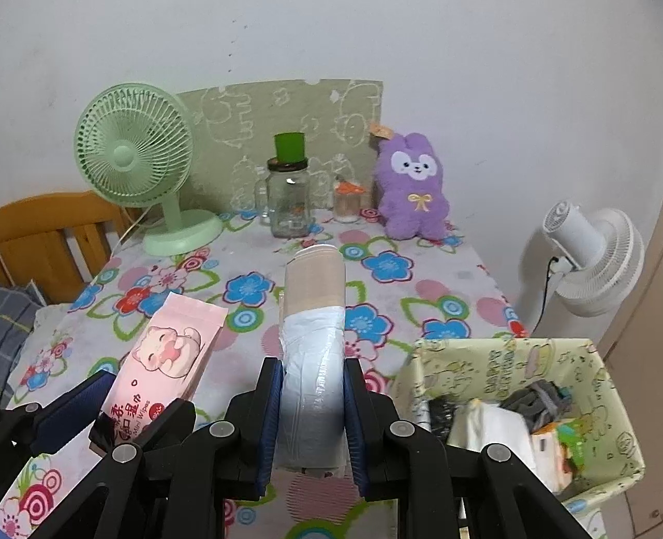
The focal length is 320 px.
further back: the small jar at pixel <346, 203> or the point at <441, 358>:
The small jar at pixel <346, 203>
nearer the camera, the purple plush bunny at pixel <411, 187> or the point at <319, 289>:
The point at <319, 289>
the green desk fan at pixel <142, 166> depth (from camera):
0.404 m
the point at <382, 104> depth from viewpoint:
0.581 m
the point at <130, 290> z-depth:
0.448 m
range to the point at <401, 128>:
0.609 m
camera-to-point at <290, 162> distance:
0.510 m
the green desk fan at pixel <142, 166> distance from the point at <282, 131>:
0.300 m
